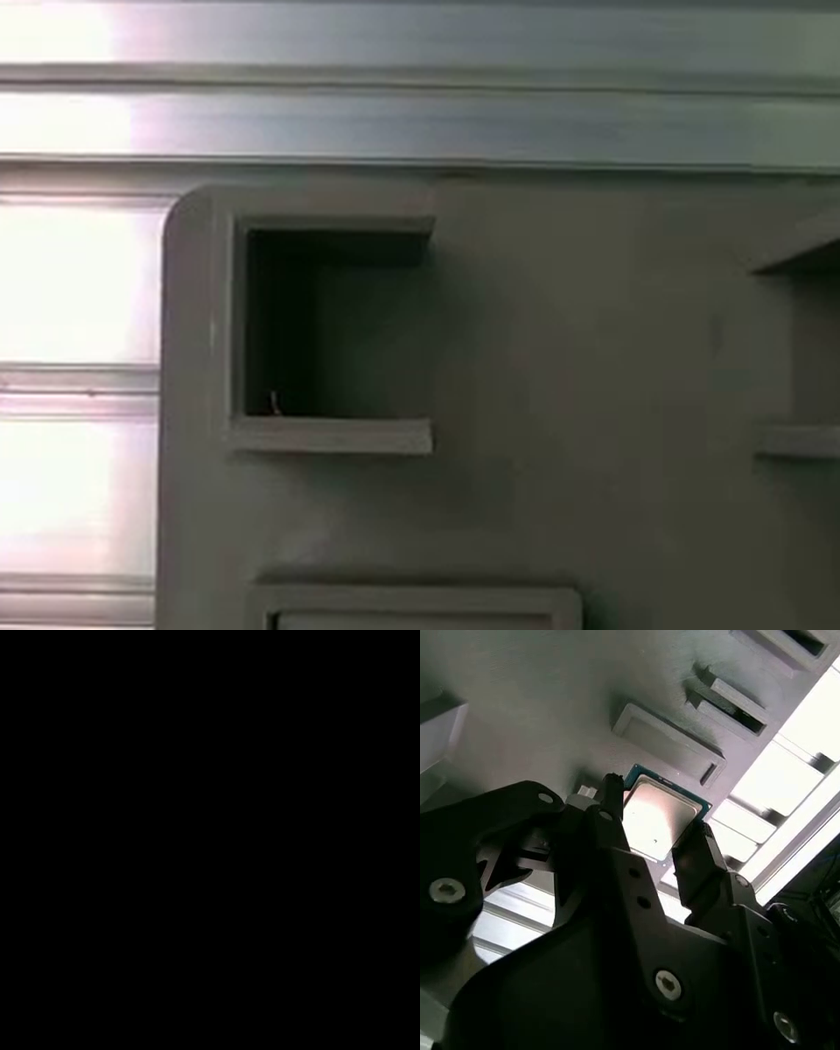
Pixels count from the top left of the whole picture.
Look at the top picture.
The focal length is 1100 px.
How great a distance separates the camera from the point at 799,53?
0.219 meters

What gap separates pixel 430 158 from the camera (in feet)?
0.696

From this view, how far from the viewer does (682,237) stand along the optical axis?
0.206 metres

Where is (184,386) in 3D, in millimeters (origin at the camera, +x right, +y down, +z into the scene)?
(-43, 13, 199)

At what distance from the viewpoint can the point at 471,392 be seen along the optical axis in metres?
0.201

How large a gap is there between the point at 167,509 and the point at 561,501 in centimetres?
7.2

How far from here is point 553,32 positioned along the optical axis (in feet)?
0.710

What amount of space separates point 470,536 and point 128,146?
0.322ft

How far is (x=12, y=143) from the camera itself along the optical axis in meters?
0.208

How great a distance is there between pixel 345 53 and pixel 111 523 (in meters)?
0.100

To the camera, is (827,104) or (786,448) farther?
(827,104)

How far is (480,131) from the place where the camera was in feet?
0.700

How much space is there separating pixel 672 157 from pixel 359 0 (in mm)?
67

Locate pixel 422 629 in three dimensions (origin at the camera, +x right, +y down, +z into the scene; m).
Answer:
(0.000, 0.055, 0.188)

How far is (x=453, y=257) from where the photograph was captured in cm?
20.4

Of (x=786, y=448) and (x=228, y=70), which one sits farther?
(x=228, y=70)

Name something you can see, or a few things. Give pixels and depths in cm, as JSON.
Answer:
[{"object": "grey plastic fixture plate", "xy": [685, 567], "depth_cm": 20.1}]
